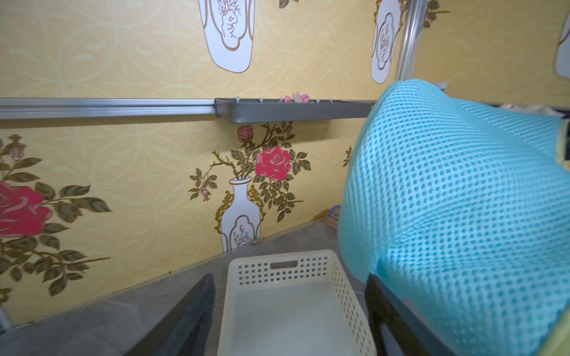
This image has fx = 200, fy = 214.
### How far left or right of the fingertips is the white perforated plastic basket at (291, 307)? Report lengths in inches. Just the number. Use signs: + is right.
0.5

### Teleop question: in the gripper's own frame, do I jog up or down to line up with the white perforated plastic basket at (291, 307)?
down

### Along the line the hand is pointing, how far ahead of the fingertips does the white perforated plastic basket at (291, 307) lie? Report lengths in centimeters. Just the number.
20.9

